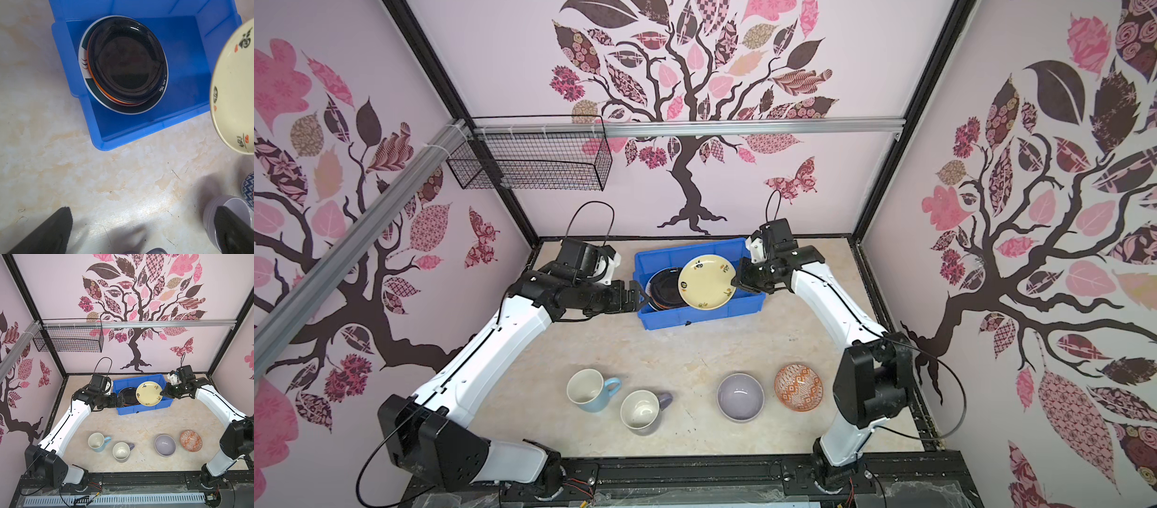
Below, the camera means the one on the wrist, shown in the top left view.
Q1. Homework: in the wrist camera image, how far above or below the gripper axis is the glossy black plate at (126, 63)?
[A] 63 mm up [B] 63 mm down
A1. A

Q2. How much space is there between your fingertips and the dark-rimmed white plate at (110, 104)?
[A] 53 mm [B] 216 mm [C] 107 mm [D] 438 mm
A2. B

Q3. I need the approach-axis distance from the fingertips to the glossy black plate at (126, 63).
[A] 263 mm [B] 524 mm [C] 132 mm
A3. A

Q4. Lateral offset direction of the glossy black plate at (126, 63) relative to the TCP: left or right?
[A] right [B] left
A4. B

